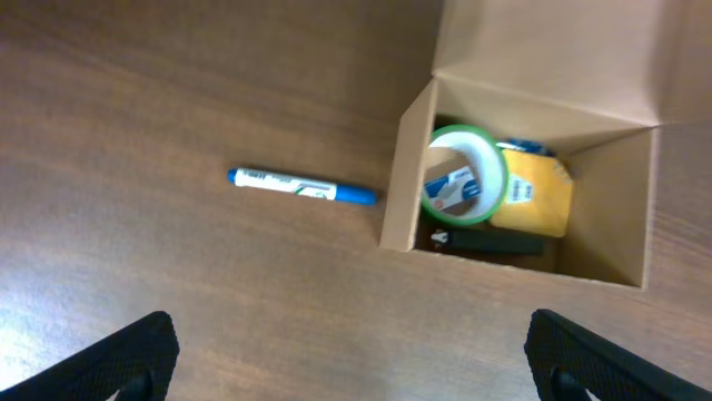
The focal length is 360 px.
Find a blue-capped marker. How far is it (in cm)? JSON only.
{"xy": [246, 177], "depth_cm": 33.0}
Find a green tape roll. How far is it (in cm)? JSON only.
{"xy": [463, 138], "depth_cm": 33.3}
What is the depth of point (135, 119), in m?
0.338
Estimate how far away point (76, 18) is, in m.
0.340
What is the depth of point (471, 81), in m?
0.273
